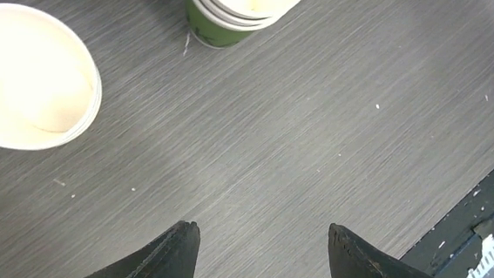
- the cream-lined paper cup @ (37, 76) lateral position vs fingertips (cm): left: 19.0
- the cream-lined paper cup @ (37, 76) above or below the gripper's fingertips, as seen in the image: above
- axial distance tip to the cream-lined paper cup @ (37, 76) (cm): 17.4
